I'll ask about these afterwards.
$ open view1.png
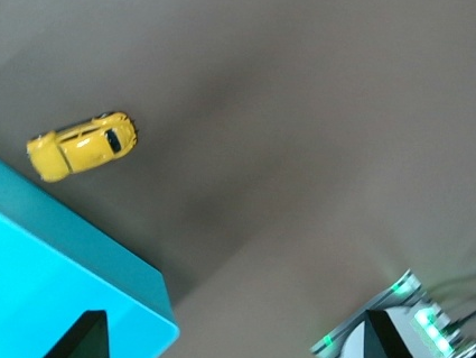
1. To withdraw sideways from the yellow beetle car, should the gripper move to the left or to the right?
Right.
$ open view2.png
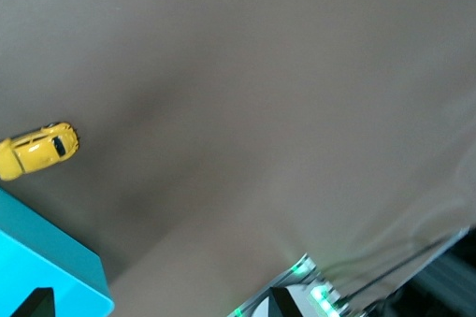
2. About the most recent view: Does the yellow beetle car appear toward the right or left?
Left.
